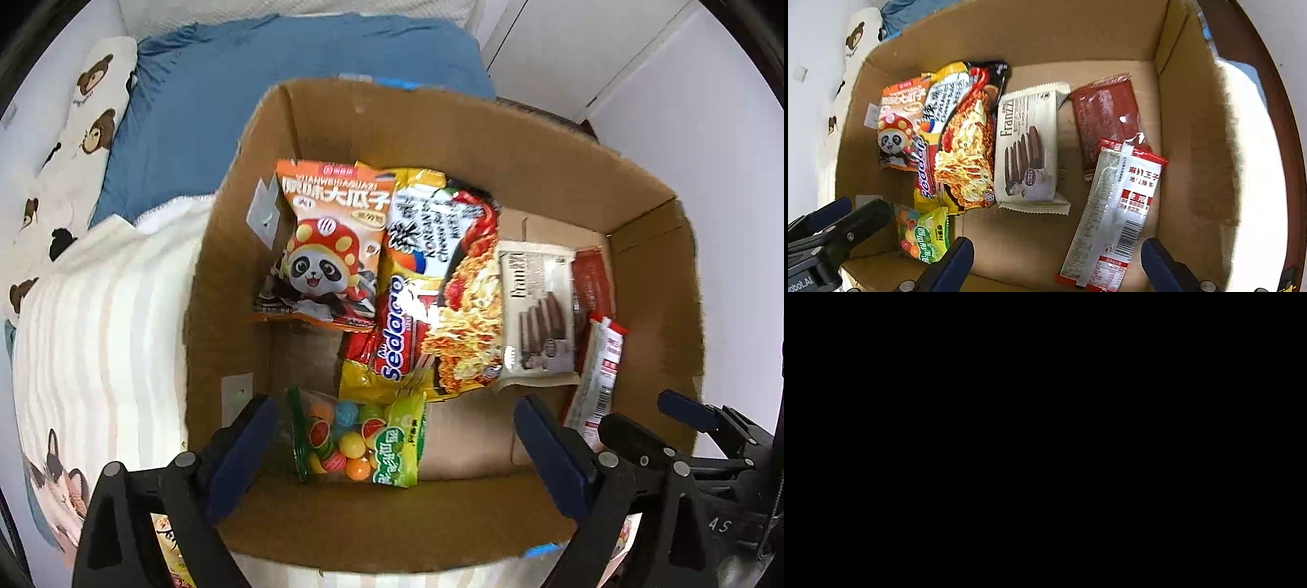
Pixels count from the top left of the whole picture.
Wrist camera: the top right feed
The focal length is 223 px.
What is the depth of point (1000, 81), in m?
0.21
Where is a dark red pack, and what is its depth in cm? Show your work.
Location: (1105, 113)
Endpoints: (1077, 133), (1139, 120)
Size in pixels = sqrt((1139 - 1077)**2 + (133 - 120)**2) = 63 px
Real size ~ 5.6 cm
Distance = focal length * real size / size in pixels = 223 * 5.6 / 63 = 19.8 cm
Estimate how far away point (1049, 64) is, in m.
0.22
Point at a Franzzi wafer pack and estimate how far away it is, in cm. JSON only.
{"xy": [1030, 150], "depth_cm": 18.4}
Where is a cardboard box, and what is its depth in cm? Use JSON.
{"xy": [1195, 135], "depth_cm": 12.3}
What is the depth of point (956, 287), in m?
0.08
